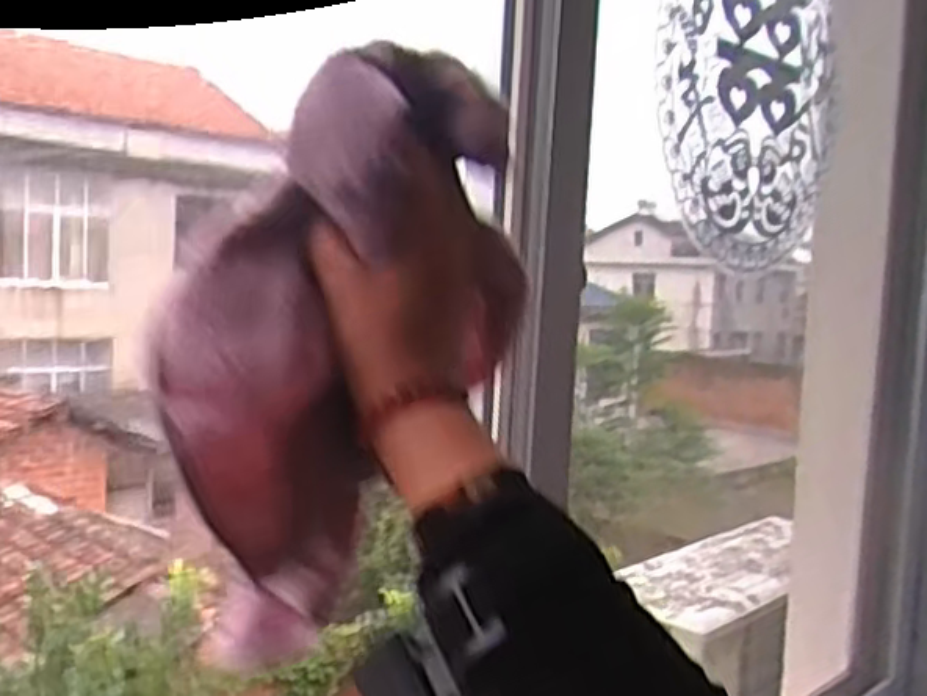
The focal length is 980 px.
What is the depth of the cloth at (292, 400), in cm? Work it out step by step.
Edge pixels: (442, 54), (232, 664)
Physical size ≈ 29.2 cm
Apparent size = √((442 − 232)² + (664 − 54)²) = 645 px
Distance from the camera = focal length × physical size / apparent size = 980 × 29.2 / 645 = 44.4 cm
